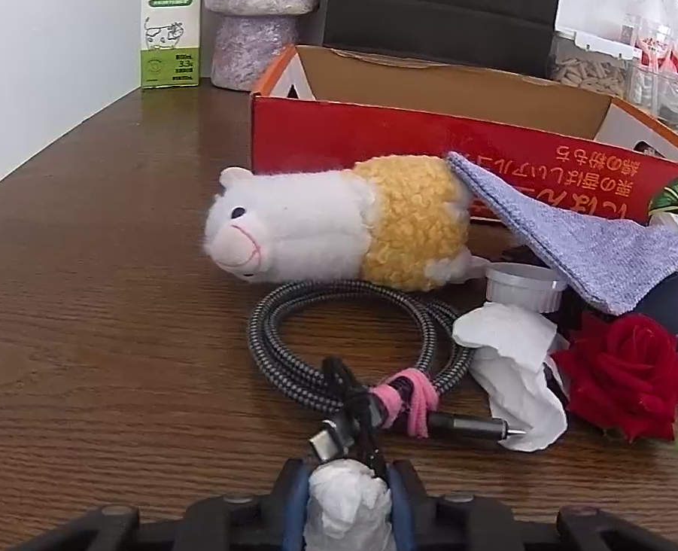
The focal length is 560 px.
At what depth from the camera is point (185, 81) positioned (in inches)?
25.30

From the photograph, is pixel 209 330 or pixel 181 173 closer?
pixel 209 330

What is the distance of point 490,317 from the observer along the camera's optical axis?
215 millimetres

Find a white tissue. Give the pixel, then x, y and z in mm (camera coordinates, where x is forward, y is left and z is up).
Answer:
(513,366), at (199, -65, -33)

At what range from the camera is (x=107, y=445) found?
0.582 feet

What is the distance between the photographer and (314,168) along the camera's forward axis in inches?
12.97

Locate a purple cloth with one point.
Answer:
(573, 242)

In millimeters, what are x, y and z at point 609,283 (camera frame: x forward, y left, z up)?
(209, -109, -1)

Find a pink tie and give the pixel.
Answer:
[418, 403]

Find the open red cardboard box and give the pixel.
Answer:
(491, 156)

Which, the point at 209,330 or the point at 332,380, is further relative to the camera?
the point at 209,330

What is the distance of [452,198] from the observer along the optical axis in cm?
23.1

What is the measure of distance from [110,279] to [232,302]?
0.220ft

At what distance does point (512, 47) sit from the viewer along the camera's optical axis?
0.58 meters

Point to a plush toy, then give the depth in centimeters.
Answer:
(340, 223), 23.1 centimeters

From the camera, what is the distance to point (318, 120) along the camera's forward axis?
31.3 centimetres

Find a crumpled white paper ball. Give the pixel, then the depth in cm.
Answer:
[351,528], 12.2 cm

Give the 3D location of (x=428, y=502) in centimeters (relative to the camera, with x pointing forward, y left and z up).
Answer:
(10.5, -1.8, -4.5)

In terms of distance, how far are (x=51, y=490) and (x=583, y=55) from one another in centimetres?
65.4

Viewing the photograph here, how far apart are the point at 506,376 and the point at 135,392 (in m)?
0.14

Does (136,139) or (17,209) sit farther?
(136,139)

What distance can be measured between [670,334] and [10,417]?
0.27 m

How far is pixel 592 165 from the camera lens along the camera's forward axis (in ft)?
1.05
